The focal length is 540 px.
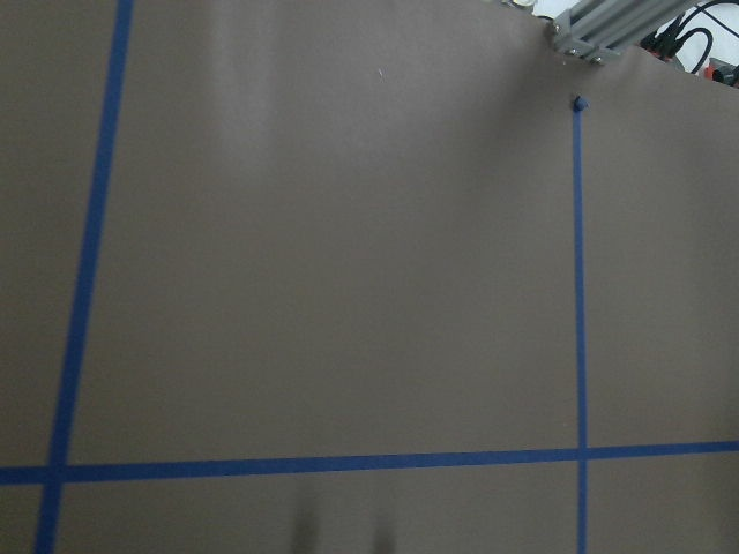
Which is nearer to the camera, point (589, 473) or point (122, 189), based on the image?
point (122, 189)

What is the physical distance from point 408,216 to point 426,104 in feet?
0.332

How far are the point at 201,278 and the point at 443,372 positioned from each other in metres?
0.200

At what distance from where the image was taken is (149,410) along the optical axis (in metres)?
0.343

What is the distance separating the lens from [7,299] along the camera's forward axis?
32.0cm

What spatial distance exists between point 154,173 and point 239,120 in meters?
0.073

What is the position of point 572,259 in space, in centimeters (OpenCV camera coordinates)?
(18.7, -1.9, 49.6)

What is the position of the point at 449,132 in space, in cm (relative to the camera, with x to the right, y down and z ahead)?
(6.9, -12.6, 46.0)

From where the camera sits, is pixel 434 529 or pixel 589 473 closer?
pixel 434 529

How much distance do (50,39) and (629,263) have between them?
1.687 feet

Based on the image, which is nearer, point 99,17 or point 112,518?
point 112,518

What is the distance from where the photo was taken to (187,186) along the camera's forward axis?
0.370m

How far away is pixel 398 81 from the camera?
448 millimetres

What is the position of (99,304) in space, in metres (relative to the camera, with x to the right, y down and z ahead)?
(-0.171, 0.016, 0.340)

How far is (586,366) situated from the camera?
19.16 inches

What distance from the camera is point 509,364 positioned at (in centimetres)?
45.5

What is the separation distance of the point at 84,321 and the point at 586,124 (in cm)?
46.8

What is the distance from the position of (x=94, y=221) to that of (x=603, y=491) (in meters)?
0.465

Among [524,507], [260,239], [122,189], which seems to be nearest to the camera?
[122,189]

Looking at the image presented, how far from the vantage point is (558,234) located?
0.493m

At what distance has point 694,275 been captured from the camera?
1.827 ft

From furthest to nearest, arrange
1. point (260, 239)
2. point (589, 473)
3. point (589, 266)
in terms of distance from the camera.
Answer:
point (589, 266) → point (589, 473) → point (260, 239)

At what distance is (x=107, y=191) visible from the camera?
350 millimetres
